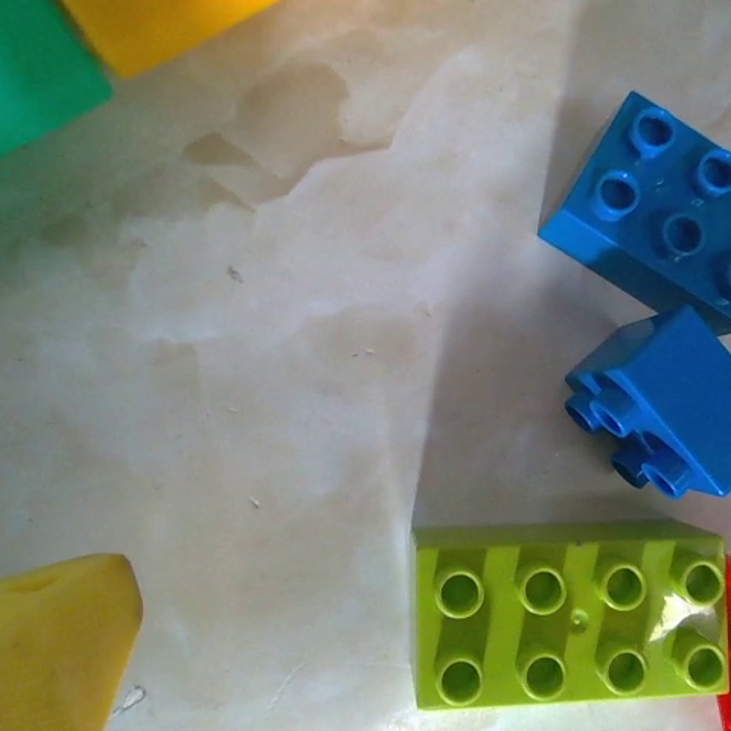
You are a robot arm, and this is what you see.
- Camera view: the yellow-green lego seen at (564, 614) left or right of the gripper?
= right
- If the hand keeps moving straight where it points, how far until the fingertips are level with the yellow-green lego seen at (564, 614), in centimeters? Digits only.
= 1.5
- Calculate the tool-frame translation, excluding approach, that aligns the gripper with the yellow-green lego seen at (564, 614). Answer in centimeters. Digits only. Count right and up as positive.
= (2.5, -2.2)
